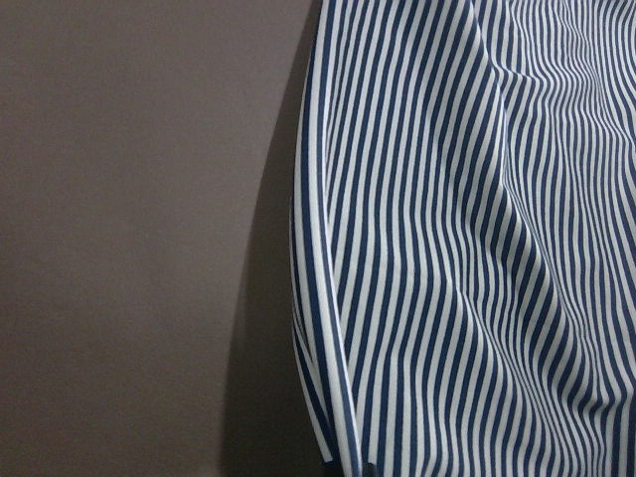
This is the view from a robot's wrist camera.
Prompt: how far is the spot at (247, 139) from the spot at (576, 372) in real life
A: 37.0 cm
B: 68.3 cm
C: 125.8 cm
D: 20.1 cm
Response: D

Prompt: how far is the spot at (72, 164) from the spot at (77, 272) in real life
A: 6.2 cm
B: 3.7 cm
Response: B

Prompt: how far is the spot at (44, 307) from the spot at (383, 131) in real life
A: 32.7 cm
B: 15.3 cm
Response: B

